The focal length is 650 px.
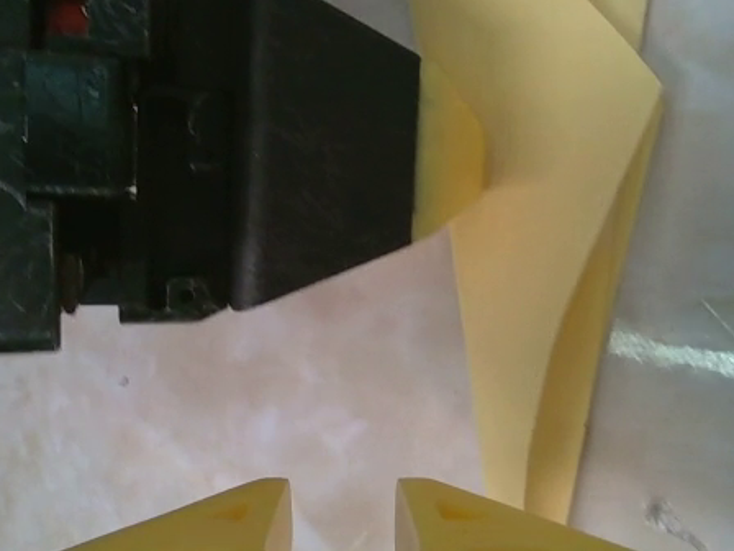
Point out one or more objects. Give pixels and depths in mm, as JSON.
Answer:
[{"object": "paper", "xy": [554, 194], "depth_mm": 149}]

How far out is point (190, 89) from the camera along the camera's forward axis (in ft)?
0.331

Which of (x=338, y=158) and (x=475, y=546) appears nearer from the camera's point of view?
(x=475, y=546)

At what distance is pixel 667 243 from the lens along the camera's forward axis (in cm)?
13.5

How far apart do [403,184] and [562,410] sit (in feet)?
0.210

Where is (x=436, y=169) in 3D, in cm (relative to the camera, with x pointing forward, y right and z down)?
(12.4, 1.3, -2.0)

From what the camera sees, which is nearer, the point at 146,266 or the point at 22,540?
the point at 146,266

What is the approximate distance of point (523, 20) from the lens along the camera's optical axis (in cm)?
15.6

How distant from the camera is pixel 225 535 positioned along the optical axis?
73 millimetres

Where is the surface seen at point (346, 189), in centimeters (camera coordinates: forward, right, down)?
(11.2, -0.4, -1.5)

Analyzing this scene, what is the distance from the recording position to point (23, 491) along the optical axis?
253mm

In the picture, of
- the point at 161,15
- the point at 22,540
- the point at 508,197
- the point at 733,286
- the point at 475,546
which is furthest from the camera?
the point at 22,540

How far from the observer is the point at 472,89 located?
0.533ft

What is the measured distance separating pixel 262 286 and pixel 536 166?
7.6 centimetres

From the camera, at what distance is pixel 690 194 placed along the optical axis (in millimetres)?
134

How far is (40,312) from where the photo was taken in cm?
7.8

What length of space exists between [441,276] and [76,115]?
0.103m

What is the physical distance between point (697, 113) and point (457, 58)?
5.9 centimetres
